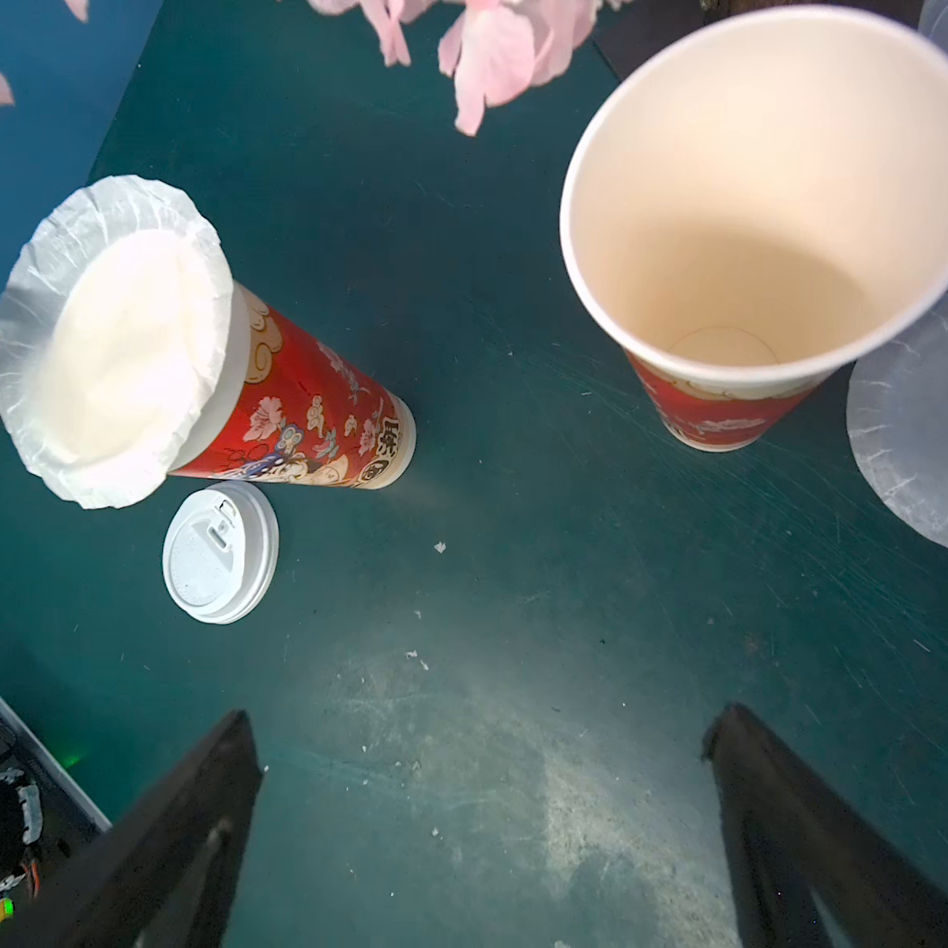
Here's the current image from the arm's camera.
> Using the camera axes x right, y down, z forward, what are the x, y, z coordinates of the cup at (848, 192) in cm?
(10.0, -6.5, 14.0)
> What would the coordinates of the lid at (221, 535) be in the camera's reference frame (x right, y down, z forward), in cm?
(-16.6, 4.9, 35.8)
